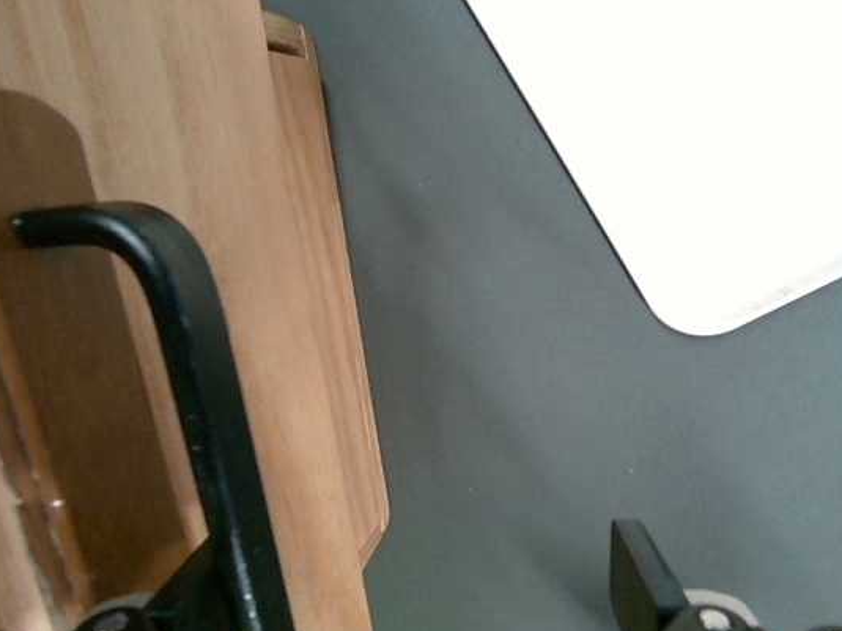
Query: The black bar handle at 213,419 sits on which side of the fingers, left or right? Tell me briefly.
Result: My answer: left.
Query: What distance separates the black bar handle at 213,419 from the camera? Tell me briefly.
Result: Roughly 11.4 cm.
